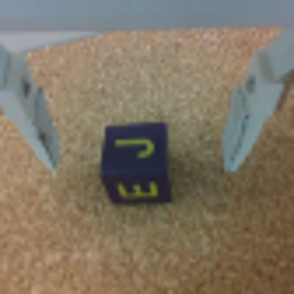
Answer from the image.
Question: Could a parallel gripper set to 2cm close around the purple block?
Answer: no

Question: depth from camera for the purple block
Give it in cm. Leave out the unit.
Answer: 19.0

